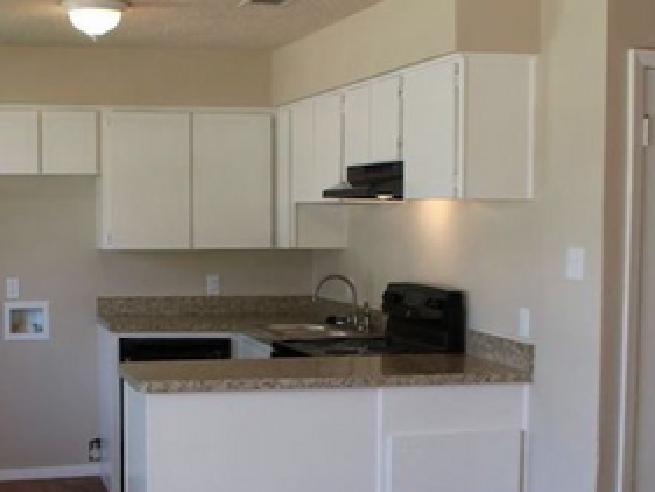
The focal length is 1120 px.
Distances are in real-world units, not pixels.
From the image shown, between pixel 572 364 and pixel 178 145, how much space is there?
2.70 metres

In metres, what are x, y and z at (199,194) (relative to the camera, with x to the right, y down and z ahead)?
(-0.68, -0.27, 5.87)

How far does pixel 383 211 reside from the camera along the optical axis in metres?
5.53

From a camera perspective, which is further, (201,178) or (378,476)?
(201,178)

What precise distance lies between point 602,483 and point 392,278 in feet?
6.04

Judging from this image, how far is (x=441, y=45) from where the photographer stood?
4.06 m

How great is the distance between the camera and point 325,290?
6334 millimetres

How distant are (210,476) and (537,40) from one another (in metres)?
1.93

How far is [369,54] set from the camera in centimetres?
468

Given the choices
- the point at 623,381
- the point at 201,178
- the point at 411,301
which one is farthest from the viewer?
the point at 201,178

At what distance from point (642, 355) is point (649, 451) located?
34 centimetres

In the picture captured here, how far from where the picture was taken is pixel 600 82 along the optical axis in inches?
147

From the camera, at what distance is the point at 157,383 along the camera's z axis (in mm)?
3792

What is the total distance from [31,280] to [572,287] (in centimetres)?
329

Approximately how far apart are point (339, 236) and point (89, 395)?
1657 mm

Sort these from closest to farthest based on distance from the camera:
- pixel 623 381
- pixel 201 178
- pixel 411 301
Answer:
pixel 623 381 → pixel 411 301 → pixel 201 178

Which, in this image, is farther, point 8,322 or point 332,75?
point 8,322

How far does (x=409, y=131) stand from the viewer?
4.36 metres

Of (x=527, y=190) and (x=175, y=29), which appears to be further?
(x=175, y=29)

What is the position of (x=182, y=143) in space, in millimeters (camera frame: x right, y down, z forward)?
(-760, -537, 5846)

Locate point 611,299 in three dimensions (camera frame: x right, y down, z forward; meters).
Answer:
(0.94, 0.18, 3.74)

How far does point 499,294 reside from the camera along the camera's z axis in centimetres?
433

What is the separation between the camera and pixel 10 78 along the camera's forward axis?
564cm
